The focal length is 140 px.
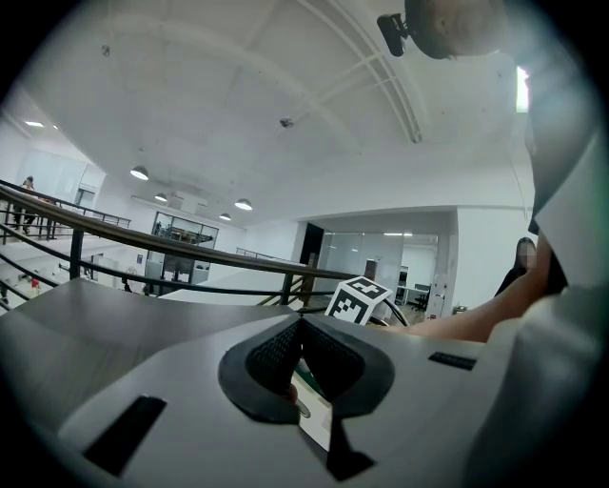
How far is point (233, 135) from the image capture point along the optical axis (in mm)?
2849

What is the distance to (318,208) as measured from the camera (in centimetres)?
340.4

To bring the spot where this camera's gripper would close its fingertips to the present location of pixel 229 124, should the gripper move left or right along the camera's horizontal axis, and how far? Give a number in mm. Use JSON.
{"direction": "left", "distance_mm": 1656}

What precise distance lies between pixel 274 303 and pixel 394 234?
3699 mm

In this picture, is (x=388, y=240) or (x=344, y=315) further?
(x=388, y=240)

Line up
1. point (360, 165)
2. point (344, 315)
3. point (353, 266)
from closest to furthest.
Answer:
point (344, 315)
point (360, 165)
point (353, 266)

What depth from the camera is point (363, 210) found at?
251.1 cm

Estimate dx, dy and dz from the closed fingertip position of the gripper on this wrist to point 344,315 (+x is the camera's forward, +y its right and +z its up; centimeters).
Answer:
(8.0, 5.3, -4.9)

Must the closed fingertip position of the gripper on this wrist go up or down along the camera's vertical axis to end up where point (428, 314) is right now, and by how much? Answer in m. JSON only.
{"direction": "down", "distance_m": 1.429}

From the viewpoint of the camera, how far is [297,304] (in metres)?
3.143

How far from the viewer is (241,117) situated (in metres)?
2.325

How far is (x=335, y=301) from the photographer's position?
210mm

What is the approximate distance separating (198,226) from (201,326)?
255.72 inches

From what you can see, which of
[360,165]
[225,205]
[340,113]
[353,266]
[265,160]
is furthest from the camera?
[225,205]

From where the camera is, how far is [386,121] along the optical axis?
1.854 meters

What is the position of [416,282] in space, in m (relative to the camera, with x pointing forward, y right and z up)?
(5.332, 5.089, -1.697)

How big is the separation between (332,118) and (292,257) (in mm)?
3587

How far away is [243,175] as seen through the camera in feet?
15.064

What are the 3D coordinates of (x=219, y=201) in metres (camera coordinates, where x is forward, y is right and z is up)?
(5.633, -3.618, 1.880)

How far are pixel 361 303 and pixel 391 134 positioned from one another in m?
3.324

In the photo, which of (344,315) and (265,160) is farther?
(265,160)

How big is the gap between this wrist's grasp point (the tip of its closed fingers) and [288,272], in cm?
103.0

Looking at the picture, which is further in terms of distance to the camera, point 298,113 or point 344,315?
point 298,113

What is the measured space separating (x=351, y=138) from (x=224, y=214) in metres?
5.387

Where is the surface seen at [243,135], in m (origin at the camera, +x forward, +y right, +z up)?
(2.855, -1.436, 2.644)

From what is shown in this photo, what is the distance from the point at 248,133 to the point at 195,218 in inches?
172.98

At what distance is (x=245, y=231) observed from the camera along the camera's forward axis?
612.3cm
